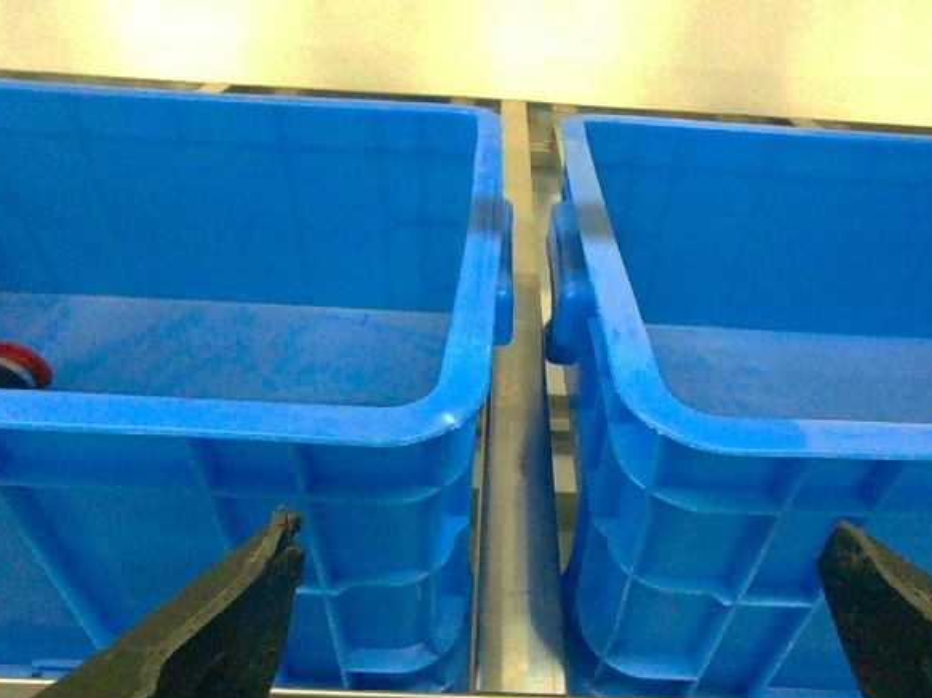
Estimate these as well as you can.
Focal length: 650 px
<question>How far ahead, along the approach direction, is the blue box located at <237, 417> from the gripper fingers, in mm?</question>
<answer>I'd say 67 mm.</answer>
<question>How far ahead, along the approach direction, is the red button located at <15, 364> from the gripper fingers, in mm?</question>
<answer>I'd say 268 mm.</answer>
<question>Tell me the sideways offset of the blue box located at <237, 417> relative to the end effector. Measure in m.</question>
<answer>From here, 0.081 m left.</answer>
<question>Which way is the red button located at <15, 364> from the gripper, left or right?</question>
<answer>The red button located at <15, 364>? left.</answer>
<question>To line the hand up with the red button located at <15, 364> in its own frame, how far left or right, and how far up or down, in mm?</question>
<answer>Move 313 mm left and 109 mm down.</answer>
